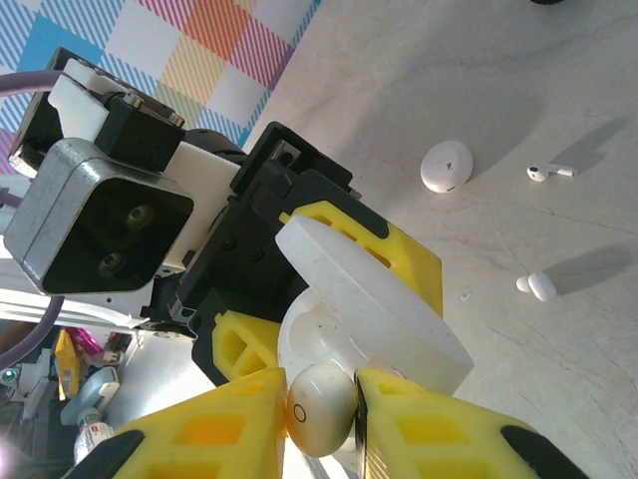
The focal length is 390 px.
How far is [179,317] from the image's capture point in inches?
6.77

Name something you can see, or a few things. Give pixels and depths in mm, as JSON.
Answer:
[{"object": "small round white case", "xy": [446, 166], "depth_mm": 354}, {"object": "white earbud", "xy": [541, 286], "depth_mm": 275}]

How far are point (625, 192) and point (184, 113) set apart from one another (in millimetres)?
648

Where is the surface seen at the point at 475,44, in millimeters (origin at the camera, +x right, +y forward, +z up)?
(163, 395, 200)

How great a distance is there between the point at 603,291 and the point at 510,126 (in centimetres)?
15.9

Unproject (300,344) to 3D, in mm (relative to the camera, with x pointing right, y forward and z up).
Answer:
(-4, 125, -33)

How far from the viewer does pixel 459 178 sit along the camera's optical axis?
1.145 ft

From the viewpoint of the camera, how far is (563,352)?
0.266 meters

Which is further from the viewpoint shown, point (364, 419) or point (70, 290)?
point (70, 290)

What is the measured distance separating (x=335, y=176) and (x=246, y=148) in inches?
22.28

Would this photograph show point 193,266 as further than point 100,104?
Yes

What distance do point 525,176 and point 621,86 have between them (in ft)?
0.286

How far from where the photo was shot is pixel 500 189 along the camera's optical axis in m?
0.332

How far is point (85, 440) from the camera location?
70.6 centimetres

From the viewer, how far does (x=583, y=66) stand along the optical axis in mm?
310

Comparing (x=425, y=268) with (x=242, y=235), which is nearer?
(x=425, y=268)

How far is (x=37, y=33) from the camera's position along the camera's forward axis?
1.804 feet

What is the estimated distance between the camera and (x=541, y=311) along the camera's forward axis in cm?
28.2
